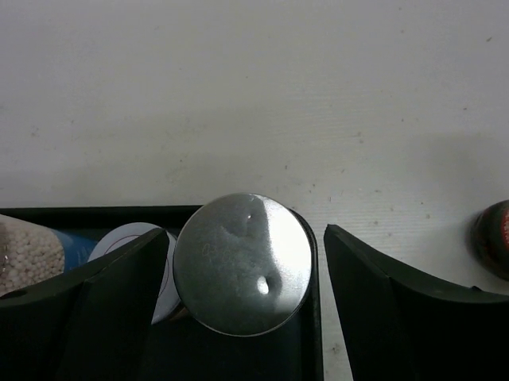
The distance between the lens and the round white lid @ (169,299) is 0.177 meters.
The left/right gap between the gripper fingers and the round white lid @ (169,299) measures 0.045 meters left.
